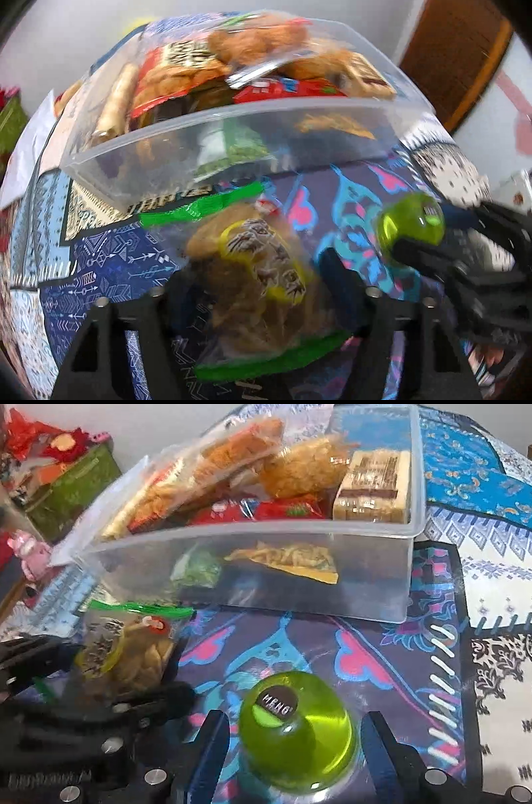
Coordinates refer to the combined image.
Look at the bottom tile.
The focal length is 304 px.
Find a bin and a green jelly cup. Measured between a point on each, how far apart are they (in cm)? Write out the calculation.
Bin: pixel (263, 537), depth ≈ 12.7 cm
Green jelly cup: pixel (297, 738), depth ≈ 9.8 cm
Difference across the image ≈ 8.0 cm
Depth difference = 12.7 − 9.8 = 2.9 cm
Total distance = √(difference across the image² + depth difference²) = √(8.0² + 2.9²) = 8.5 cm
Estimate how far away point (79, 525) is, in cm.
80.2
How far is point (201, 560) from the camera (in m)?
0.16
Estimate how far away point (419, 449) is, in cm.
12.3
